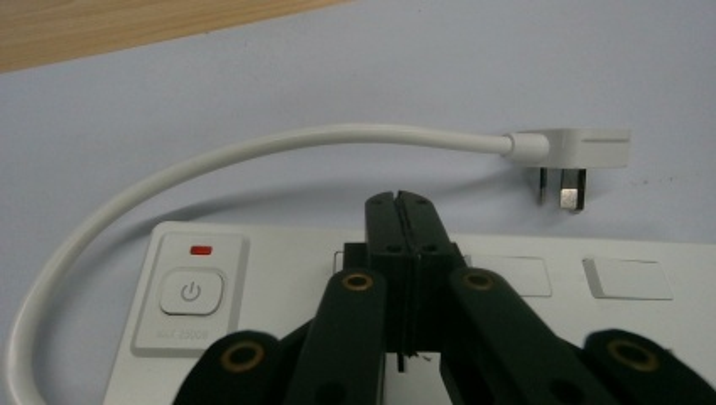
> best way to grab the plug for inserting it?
by its body, not the cord or pins
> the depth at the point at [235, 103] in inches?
7.2
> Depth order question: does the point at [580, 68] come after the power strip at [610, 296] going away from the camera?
Yep.
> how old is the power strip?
Can't tell its age from the photo.
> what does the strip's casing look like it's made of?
It looks like hard molded plastic.
